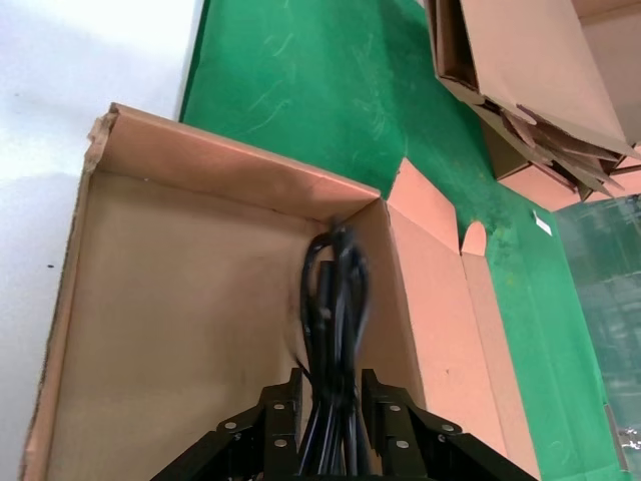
Operator: Distance of the box floor seen at x=180, y=300 from the lens?
Robot: about 21.6 cm
Operator: Give me the range from the camera to the spot at pixel x=146, y=40.
Robot: about 28.3 cm
Operator: Can you tell how far the spot at pixel x=618, y=95 is from the camera?
Robot: about 50.4 cm
Operator: Estimate the camera's range to the spot at pixel x=73, y=436.
Robot: about 16.6 cm
Operator: what is distance between the spot at pixel x=618, y=95 and the box floor seen at x=180, y=300
Robot: about 58.9 cm
Operator: closer one? the spot at pixel x=208, y=105 / the spot at pixel x=265, y=333
Robot: the spot at pixel x=265, y=333
